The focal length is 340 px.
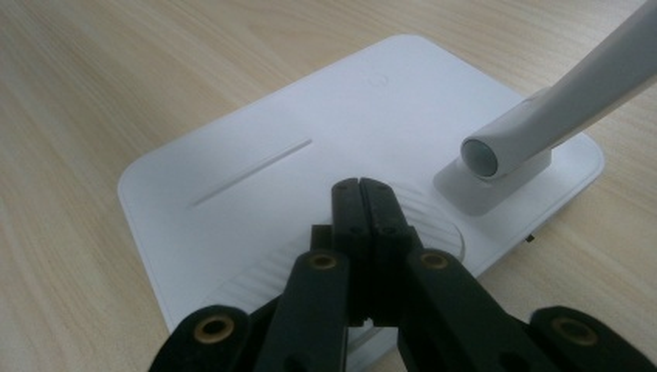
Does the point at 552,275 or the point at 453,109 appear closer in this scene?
the point at 552,275

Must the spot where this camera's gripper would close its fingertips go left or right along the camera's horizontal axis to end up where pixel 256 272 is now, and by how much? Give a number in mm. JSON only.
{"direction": "left", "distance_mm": 30}

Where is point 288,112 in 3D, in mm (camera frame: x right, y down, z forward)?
(-19, -36, 165)

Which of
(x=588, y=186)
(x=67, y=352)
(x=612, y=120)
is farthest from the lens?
(x=612, y=120)

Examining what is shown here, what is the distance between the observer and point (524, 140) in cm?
9.2

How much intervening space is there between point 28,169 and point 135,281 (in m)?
0.089

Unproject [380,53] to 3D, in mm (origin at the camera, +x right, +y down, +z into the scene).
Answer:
(29, -74, 189)

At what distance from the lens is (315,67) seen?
19.5cm

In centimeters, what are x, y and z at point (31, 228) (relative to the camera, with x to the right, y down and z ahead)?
(-12.8, 1.8, 14.5)

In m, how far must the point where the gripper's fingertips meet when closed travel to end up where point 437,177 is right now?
0.037

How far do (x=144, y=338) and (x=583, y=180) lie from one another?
180 mm

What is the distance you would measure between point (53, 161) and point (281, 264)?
0.142 meters

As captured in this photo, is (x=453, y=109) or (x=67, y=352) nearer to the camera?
(x=67, y=352)

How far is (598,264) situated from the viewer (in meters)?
0.127

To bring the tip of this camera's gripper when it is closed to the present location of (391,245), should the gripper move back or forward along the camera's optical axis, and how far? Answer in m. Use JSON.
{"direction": "back", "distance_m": 0.036}

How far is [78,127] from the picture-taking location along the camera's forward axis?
176 millimetres

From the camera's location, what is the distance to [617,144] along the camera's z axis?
0.157 metres

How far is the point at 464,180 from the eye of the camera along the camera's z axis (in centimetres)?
12.0

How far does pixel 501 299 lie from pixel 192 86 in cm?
18.4

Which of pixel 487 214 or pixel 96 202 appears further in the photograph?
pixel 96 202

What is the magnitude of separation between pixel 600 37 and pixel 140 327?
11.10 inches

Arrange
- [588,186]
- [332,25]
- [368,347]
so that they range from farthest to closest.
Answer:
1. [332,25]
2. [588,186]
3. [368,347]

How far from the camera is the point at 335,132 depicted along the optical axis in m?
0.154

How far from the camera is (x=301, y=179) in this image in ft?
0.415

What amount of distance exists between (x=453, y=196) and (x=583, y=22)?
0.597 ft

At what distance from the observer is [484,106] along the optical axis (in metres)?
0.163

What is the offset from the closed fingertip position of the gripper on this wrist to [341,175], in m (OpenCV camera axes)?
(-0.004, -0.010, 0.015)
